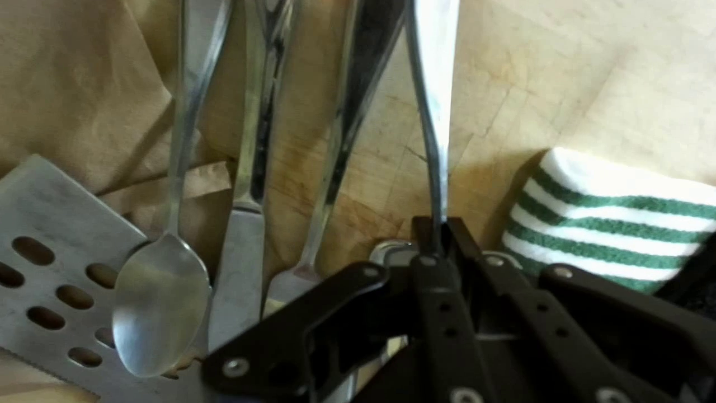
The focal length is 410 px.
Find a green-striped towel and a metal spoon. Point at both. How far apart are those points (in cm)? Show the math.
Green-striped towel: at (617, 220), depth ≈ 17.3 cm
Metal spoon: at (163, 280), depth ≈ 17.0 cm
Difference across the image ≈ 19.2 cm
Depth difference = 17.3 - 17.0 = 0.3 cm
Total distance = √(difference across the image² + depth difference²) = √(19.2² + 0.3²) = 19.2 cm
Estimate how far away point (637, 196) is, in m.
0.17
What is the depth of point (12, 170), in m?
0.16
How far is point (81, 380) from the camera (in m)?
0.20
